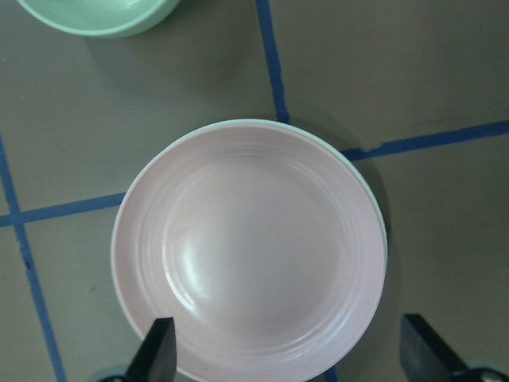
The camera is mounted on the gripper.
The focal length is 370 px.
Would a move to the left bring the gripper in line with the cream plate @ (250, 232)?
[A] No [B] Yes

B

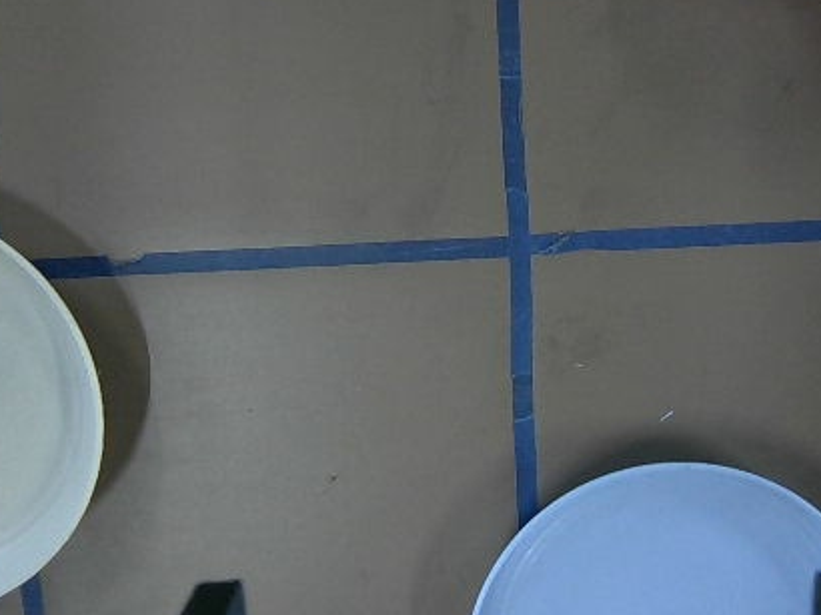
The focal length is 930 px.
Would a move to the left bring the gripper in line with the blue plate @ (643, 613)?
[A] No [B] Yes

A

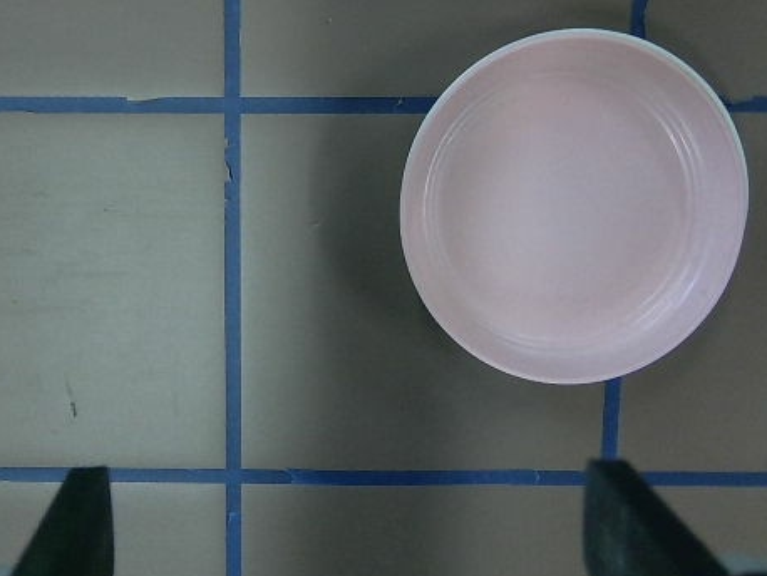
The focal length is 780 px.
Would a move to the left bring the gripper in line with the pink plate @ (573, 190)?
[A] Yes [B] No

B

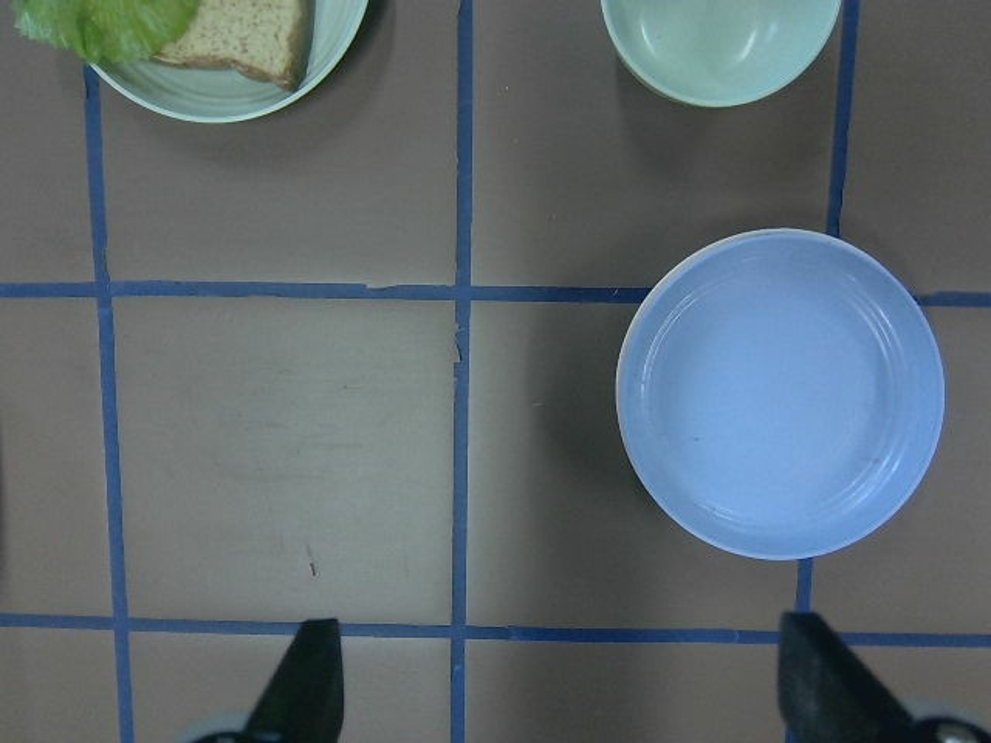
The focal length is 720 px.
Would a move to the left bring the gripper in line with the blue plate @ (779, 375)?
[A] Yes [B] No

B

